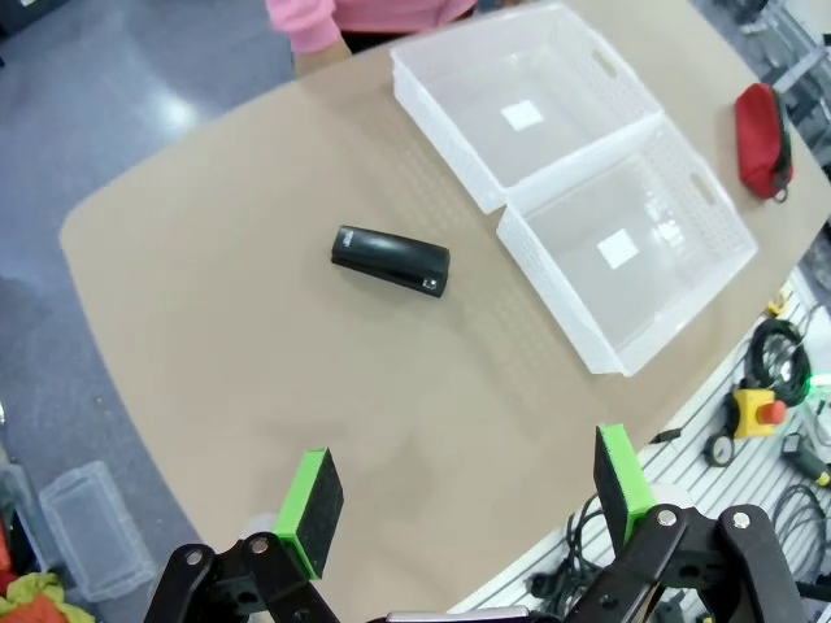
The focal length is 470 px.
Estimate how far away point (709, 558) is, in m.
0.08
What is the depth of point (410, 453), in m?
0.45
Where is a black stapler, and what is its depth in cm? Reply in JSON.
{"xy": [390, 261], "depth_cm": 44.3}
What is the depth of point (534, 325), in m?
0.50
